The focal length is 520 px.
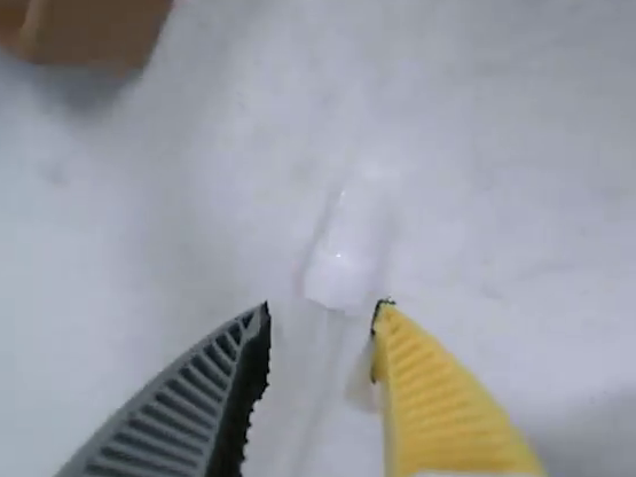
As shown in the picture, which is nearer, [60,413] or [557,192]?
[557,192]

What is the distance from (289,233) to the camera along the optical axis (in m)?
0.20

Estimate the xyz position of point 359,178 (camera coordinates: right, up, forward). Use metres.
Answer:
(0.014, 0.021, 0.181)

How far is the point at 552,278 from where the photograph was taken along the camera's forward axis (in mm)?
167

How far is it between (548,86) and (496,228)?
1.78 inches

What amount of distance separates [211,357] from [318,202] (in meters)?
0.09

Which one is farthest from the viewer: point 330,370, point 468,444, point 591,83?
point 330,370

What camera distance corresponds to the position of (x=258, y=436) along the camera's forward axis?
227 millimetres

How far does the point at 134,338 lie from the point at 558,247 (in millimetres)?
182

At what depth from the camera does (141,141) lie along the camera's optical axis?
0.21 m

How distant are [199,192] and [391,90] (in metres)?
0.08

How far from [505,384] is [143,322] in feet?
0.51

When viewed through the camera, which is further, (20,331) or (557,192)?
(20,331)

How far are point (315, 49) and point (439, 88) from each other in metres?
0.04

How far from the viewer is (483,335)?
0.18 metres

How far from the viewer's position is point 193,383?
0.337ft

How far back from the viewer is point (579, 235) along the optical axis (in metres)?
0.16

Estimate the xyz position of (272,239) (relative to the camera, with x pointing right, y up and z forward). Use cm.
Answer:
(-1.8, 0.0, 19.9)

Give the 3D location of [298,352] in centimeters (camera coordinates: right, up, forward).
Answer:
(-0.8, -4.6, 20.8)

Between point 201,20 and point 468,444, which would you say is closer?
point 468,444

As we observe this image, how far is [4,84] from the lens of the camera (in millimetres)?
226

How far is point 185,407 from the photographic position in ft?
0.31

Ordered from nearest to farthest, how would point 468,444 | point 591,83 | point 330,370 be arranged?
point 468,444 → point 591,83 → point 330,370
